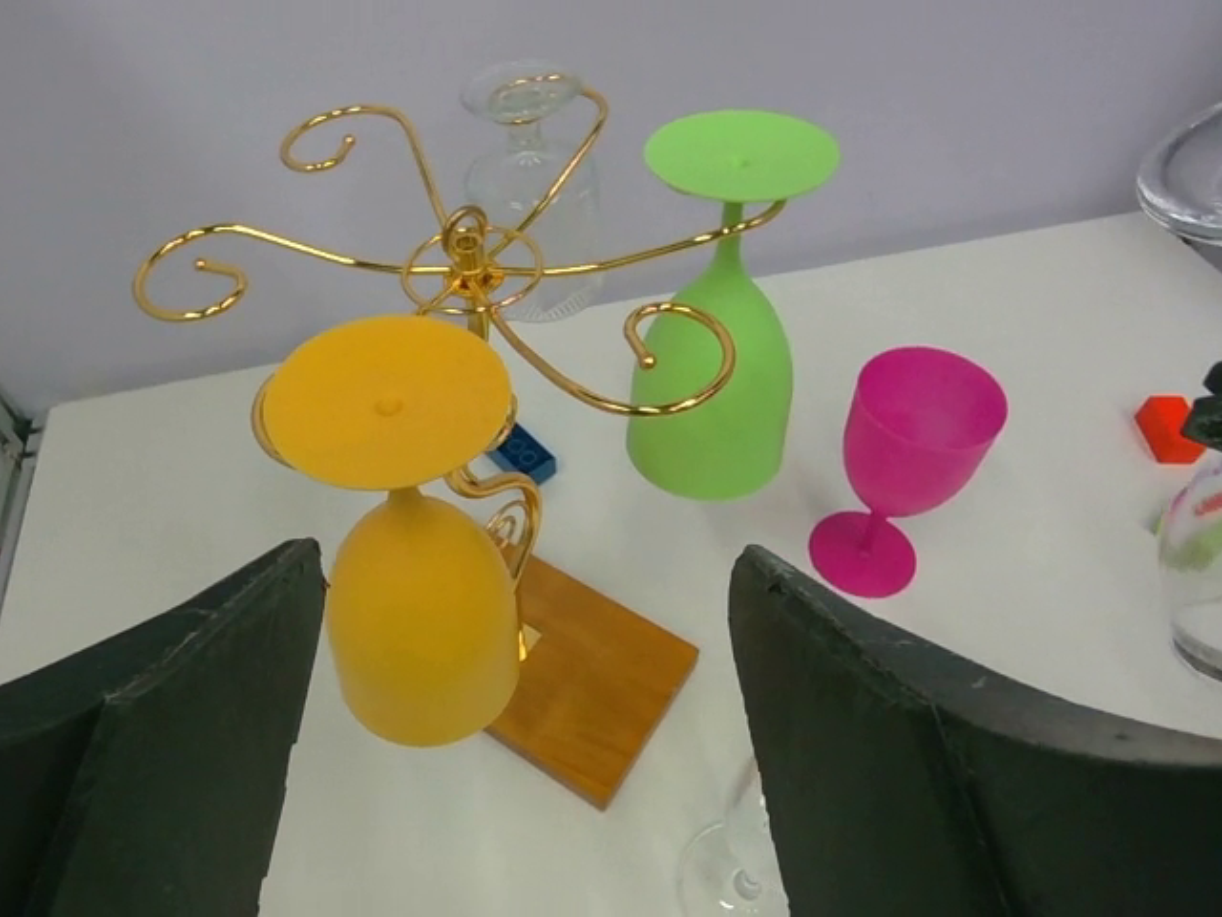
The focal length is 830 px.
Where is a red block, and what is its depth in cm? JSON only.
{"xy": [1159, 411], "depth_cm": 63.9}
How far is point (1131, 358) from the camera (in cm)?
71.0
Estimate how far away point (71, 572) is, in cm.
63.8
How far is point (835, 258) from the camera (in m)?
0.831
